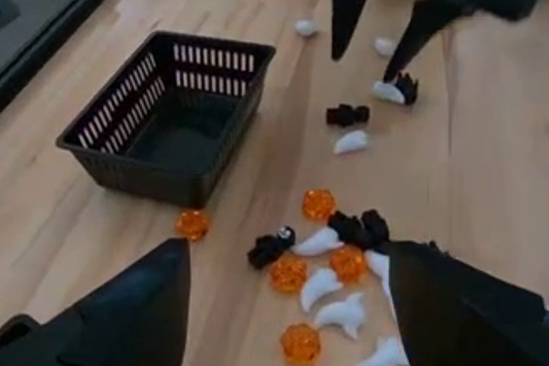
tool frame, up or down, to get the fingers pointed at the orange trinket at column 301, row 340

down

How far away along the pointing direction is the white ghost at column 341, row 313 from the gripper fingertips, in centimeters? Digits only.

17.5

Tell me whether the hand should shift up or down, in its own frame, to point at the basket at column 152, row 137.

down

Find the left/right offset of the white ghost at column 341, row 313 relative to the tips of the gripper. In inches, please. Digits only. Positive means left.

-1.6

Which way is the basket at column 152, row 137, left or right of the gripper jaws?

left

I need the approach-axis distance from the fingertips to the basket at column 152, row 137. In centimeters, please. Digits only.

33.7

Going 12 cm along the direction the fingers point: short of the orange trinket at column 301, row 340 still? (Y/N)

Y

